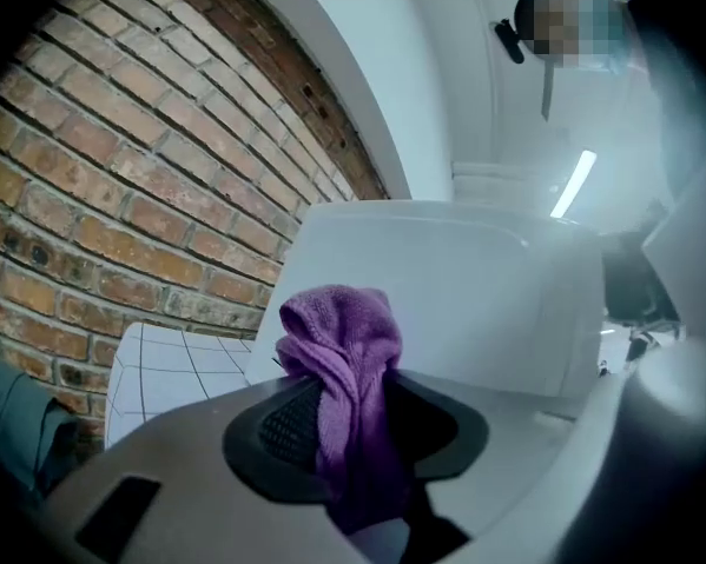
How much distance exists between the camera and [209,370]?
18.0 cm

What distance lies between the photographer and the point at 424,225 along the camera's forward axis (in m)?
0.149

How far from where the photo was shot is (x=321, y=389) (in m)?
0.083

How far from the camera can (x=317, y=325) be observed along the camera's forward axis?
0.294 ft

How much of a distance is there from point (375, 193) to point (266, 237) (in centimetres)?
53.8

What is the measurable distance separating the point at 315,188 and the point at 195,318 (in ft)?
1.386

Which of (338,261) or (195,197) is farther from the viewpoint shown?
(195,197)

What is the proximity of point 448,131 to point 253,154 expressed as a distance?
78.10 inches

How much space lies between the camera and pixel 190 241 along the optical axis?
0.782 feet

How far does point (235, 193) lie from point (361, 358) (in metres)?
0.371

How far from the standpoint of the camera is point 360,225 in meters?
0.179

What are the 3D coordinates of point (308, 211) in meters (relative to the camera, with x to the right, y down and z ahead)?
(-0.059, -0.094, 0.223)

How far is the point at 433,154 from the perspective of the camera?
0.925 m

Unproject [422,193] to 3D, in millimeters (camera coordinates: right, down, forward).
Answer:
(358, -455, 831)

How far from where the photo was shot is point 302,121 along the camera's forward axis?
354mm

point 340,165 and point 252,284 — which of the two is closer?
point 252,284

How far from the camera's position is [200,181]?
8.94 inches

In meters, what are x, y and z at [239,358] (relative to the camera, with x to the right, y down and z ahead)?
(-0.189, 0.128, 0.254)

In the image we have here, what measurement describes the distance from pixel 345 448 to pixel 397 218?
18.0 cm

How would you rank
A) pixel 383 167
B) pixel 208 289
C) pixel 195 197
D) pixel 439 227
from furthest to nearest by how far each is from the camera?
1. pixel 383 167
2. pixel 208 289
3. pixel 195 197
4. pixel 439 227

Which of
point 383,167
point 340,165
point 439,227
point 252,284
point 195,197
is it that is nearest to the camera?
point 439,227

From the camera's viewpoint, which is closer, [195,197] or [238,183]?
[195,197]

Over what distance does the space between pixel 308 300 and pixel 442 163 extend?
168.6cm
